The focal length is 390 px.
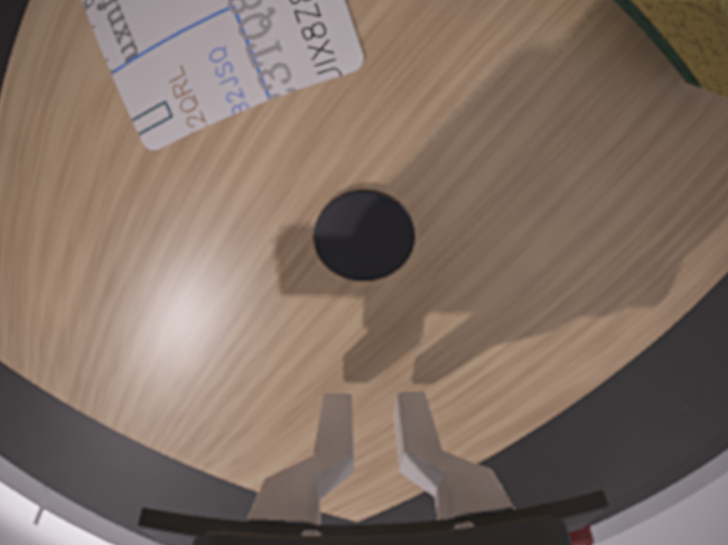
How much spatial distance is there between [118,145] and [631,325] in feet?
0.549

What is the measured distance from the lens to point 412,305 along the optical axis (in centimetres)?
10.7

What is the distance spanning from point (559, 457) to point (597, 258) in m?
0.122

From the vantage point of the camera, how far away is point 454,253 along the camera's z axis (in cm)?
9.8

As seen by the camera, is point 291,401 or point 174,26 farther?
point 291,401

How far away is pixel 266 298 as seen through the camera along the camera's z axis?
105 millimetres

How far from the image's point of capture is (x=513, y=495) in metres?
0.187

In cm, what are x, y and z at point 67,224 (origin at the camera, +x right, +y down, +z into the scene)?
(-8.6, -1.6, 8.8)

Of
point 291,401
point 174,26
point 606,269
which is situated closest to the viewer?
point 174,26

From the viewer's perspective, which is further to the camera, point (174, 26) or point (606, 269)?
point (606, 269)

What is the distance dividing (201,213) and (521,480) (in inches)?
7.86

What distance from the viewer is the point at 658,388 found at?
13.8 centimetres

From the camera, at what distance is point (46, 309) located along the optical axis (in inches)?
4.14

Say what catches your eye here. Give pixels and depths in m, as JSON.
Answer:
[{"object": "coin", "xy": [364, 235], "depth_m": 0.092}]

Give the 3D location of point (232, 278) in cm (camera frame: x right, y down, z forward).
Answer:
(-3.6, 0.1, 10.1)

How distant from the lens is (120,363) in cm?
11.9

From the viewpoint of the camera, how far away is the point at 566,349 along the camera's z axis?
11.9 centimetres

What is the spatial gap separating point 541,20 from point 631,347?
4.61 inches
